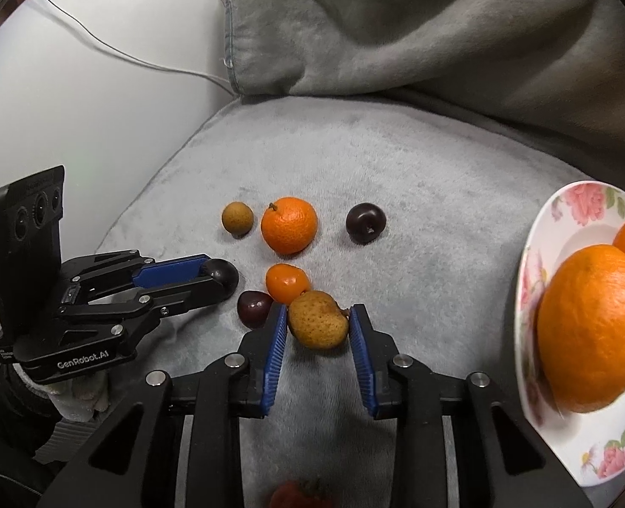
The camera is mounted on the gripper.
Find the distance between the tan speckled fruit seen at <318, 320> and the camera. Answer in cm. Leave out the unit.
11.4

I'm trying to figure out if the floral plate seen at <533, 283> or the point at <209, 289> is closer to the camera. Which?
floral plate seen at <533, 283>

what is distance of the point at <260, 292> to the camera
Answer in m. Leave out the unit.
0.153

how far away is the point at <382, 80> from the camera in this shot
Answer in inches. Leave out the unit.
7.7

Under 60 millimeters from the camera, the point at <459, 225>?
No

